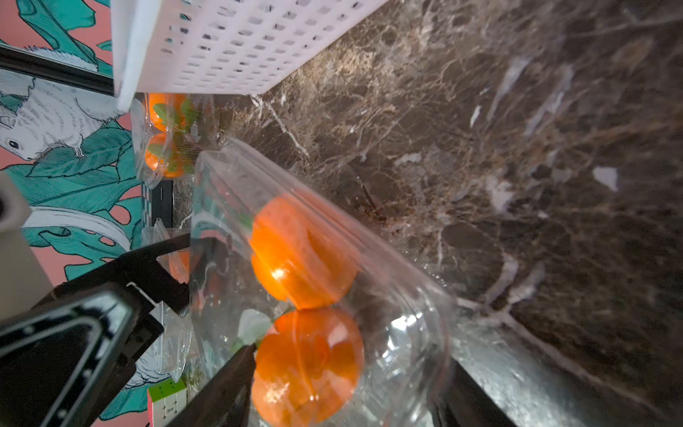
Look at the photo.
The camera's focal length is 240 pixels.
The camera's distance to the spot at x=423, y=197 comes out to 13 cm.
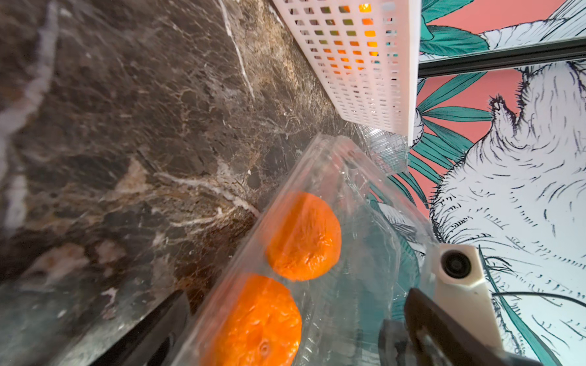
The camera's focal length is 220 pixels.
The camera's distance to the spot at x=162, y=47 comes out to 10 cm.
